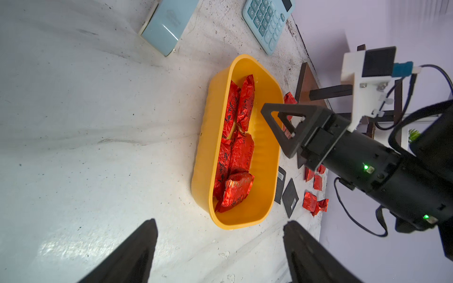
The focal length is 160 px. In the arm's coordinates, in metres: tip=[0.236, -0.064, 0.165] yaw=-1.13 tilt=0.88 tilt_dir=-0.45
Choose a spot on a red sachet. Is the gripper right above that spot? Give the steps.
Red sachet: pixel (239, 181)
Going straight down, the gripper lands at: (142, 185)
Error right in the image ≈ 0.134 m
Error up in the image ≈ -0.007 m (as if seen from straight overhead; perspective puts the point's pixel above the landing spot)
Image right, in the arm's axes = (cos(yaw), sin(yaw)) = (cos(-1.13), sin(-1.13)) = (0.427, -0.904)
Image up, in the arm's axes = (-sin(yaw), cos(yaw)) = (0.904, 0.427)
Move = error right × image right + error up × image up = 0.134 × (0.427, -0.904) + (-0.007) × (0.904, 0.427) = (0.051, -0.124) m
Goal = tip + move = (0.236, -0.064) + (0.051, -0.124) = (0.287, -0.188) m
Length of the move = √(0.051² + (-0.124)²) = 0.134 m
Lined up (within 0.02 m)? 0.134 ≥ 0.02, so no
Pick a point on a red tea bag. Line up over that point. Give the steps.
Red tea bag: pixel (233, 95)
Going straight down, the gripper lands at: (142, 185)
Error right in the image ≈ 0.137 m
Error up in the image ≈ 0.130 m
Image right, in the arm's axes = (cos(yaw), sin(yaw)) = (cos(-1.13), sin(-1.13)) = (0.427, -0.904)
Image up, in the arm's axes = (-sin(yaw), cos(yaw)) = (0.904, 0.427)
Move = error right × image right + error up × image up = 0.137 × (0.427, -0.904) + 0.130 × (0.904, 0.427) = (0.176, -0.068) m
Goal = tip + move = (0.236, -0.064) + (0.176, -0.068) = (0.412, -0.132) m
Length of the move = √(0.176² + (-0.068)²) = 0.189 m
Already lined up (within 0.02 m)? 0.189 ≥ 0.02, so no
